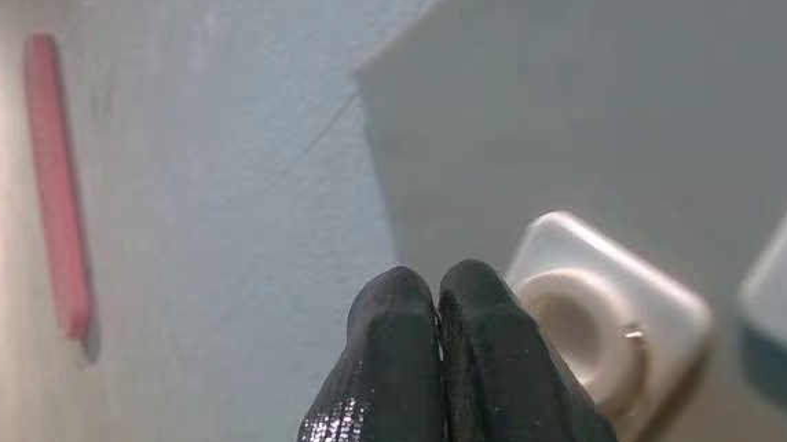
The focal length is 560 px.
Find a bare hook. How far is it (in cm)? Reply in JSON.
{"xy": [582, 324], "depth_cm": 11.3}
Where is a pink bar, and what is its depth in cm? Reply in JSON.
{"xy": [59, 179], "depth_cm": 47.3}
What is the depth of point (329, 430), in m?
0.06
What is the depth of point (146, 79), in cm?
33.0
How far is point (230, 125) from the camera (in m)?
0.25
